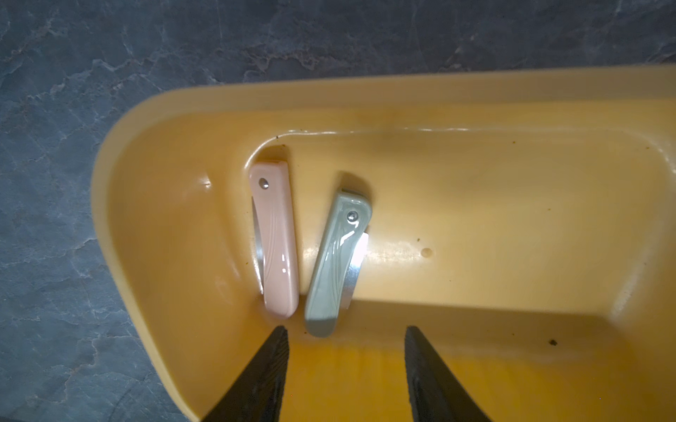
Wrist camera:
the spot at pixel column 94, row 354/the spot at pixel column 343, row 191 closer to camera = spot at pixel column 343, row 191
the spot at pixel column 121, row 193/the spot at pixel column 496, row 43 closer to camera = spot at pixel column 121, row 193
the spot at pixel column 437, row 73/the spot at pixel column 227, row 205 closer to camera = spot at pixel column 437, row 73
